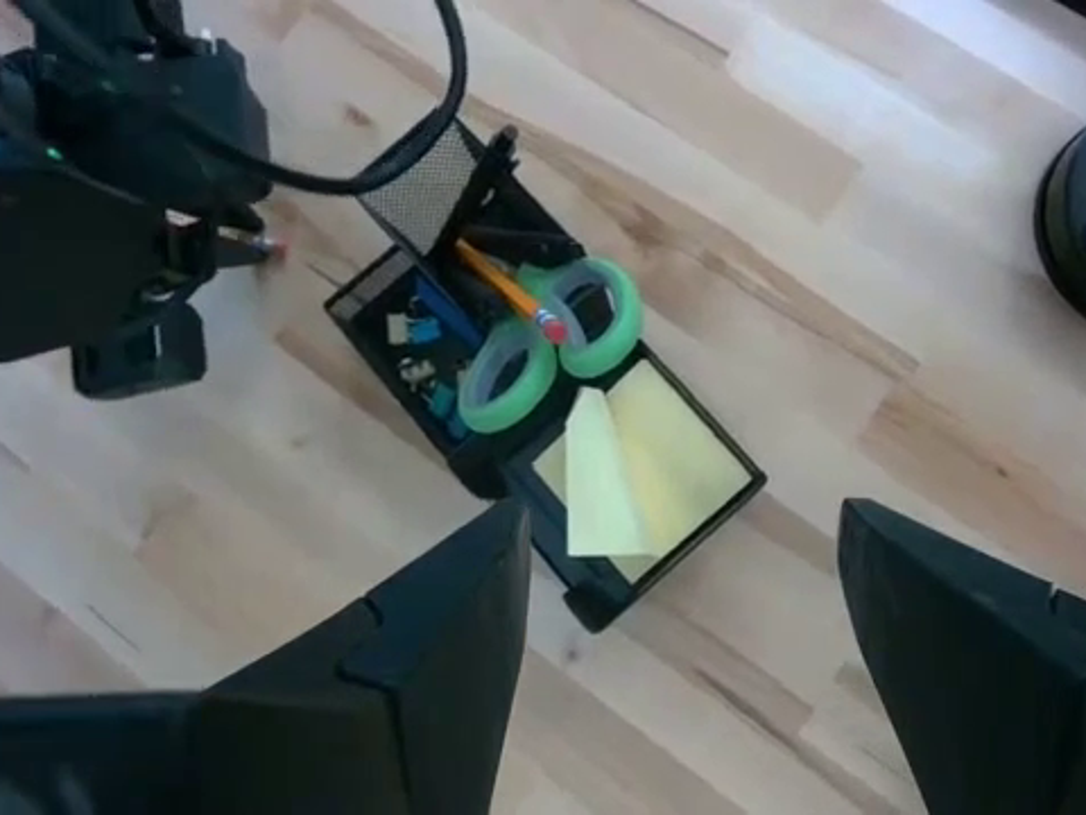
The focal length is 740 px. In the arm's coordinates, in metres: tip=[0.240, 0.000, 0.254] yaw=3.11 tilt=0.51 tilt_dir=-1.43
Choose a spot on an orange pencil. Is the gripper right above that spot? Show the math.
Orange pencil: pixel (557, 327)
Going straight down, the gripper lands at: (703, 516)
Offset right in the image ≈ -0.045 m
Offset up in the image ≈ 0.059 m
Image right, in the arm's axes = (cos(yaw), sin(yaw)) = (cos(3.11), sin(3.11)) = (-1.000, 0.032)
Image up, in the arm's axes = (-sin(yaw), cos(yaw)) = (-0.032, -1.000)
Move = offset right × image right + offset up × image up = -0.045 × (-1.000, 0.032) + 0.059 × (-0.032, -1.000) = (0.043, -0.060) m
Target = tip + move = (0.240, 0.000) + (0.043, -0.060) = (0.283, -0.060) m
Distance to move = √(0.043² + (-0.060)²) = 0.074 m
Lined up (within 0.02 m)? 0.074 ≥ 0.02, so no
